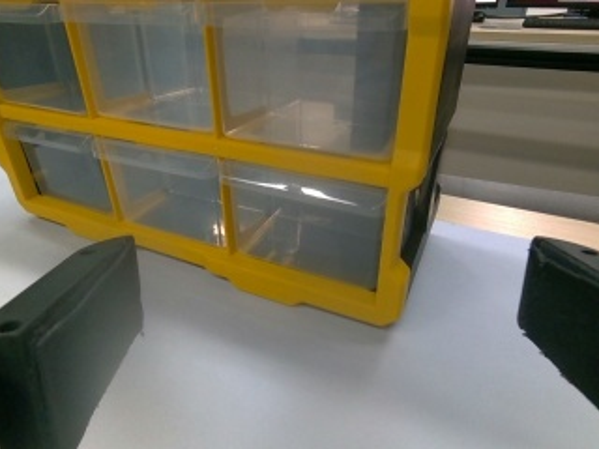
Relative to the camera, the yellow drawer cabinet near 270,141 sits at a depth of 25.8 cm.
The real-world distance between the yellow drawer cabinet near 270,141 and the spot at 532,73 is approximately 132.9 cm.
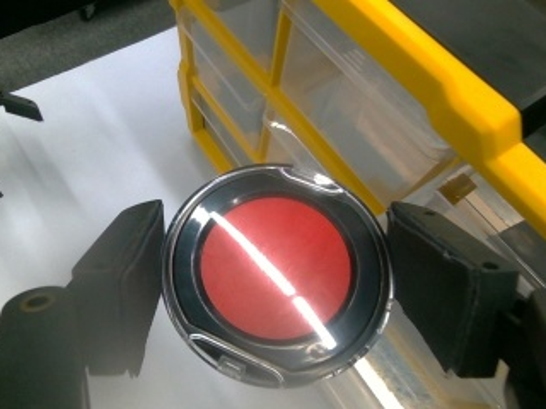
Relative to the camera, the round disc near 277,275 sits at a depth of 8.5 cm.
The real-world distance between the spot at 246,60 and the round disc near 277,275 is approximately 21.9 cm.
